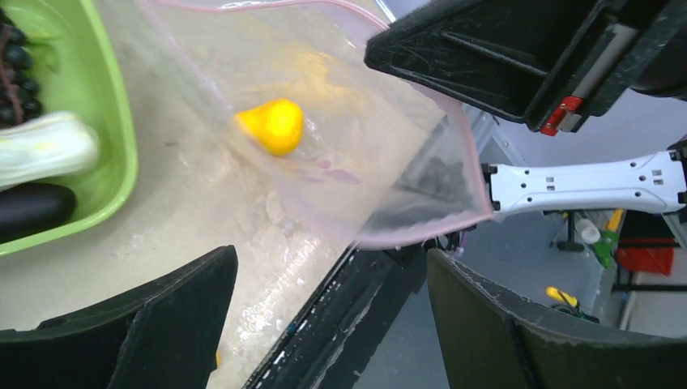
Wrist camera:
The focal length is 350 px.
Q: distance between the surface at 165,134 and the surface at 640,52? approximately 427 mm
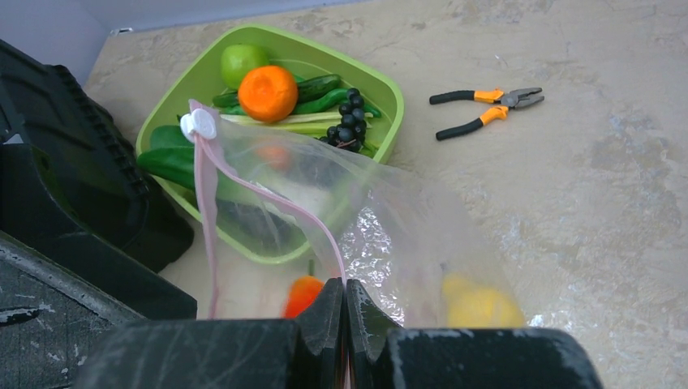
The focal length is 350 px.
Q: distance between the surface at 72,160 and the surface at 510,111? approximately 534 mm
